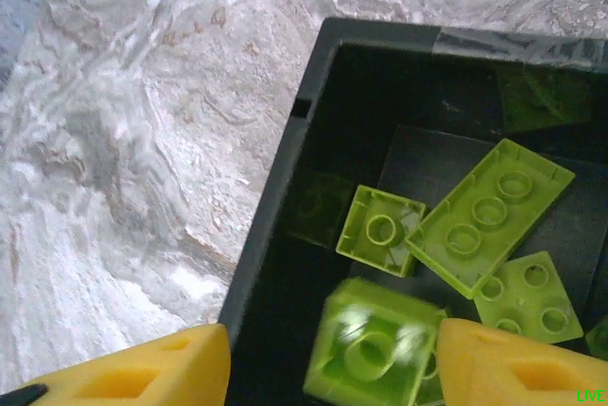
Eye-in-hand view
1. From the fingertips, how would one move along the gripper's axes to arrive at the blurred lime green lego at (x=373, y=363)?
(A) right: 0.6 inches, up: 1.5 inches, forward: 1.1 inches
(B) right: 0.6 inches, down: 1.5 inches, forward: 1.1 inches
(B) right: 0.6 inches, down: 1.5 inches, forward: 1.1 inches
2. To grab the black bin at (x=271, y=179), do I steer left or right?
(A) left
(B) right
(A) left
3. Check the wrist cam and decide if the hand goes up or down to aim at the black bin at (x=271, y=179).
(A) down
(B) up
(B) up
